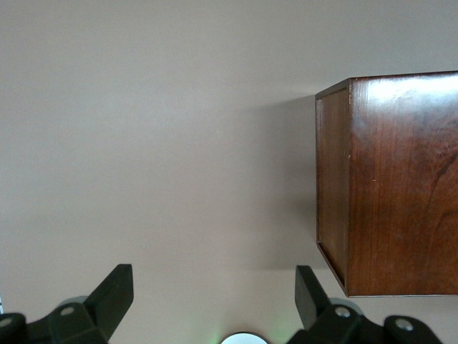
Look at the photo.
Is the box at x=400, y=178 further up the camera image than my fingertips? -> yes
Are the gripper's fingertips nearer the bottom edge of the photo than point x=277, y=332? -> no
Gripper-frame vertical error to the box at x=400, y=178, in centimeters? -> up: 3.5 cm
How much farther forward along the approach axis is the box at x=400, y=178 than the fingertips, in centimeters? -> 25.3 cm
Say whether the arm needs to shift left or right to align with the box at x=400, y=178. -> right
